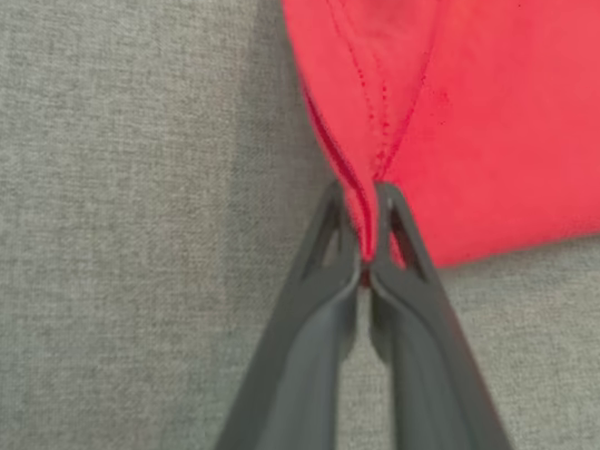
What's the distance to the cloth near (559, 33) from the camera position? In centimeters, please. approx. 19.6 centimeters
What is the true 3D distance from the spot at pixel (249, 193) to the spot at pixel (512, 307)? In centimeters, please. approx. 8.6 centimeters
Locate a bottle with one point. I can't see the bottle here.
